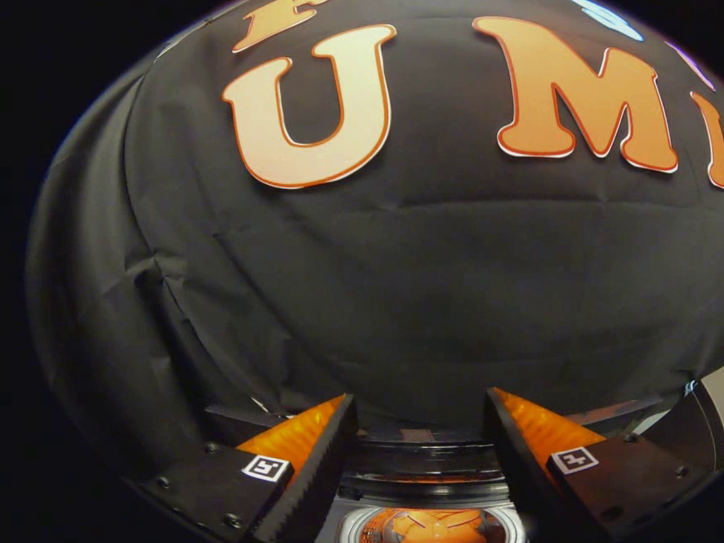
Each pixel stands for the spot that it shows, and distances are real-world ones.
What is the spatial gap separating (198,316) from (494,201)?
62.0cm

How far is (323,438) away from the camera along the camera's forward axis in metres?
0.096

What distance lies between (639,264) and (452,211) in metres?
0.371

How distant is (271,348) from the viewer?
63.6 centimetres

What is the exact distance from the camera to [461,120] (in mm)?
293

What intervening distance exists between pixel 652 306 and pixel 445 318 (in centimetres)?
46.3

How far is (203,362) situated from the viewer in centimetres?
53.8

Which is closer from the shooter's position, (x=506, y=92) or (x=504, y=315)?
(x=506, y=92)

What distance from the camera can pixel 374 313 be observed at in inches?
19.68

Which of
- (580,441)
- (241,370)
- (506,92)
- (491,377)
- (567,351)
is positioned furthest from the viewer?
(241,370)

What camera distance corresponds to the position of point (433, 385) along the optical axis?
0.554 m

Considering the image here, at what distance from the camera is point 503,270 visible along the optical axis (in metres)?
0.386

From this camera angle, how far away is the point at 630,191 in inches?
9.82

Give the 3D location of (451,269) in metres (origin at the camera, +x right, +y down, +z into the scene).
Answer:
(0.140, -0.004, 0.411)

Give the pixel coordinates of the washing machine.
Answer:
(423, 471)

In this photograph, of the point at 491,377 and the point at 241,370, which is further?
the point at 241,370

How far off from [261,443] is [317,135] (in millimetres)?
419

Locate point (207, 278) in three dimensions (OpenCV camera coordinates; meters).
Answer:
(-0.343, 0.011, 0.529)
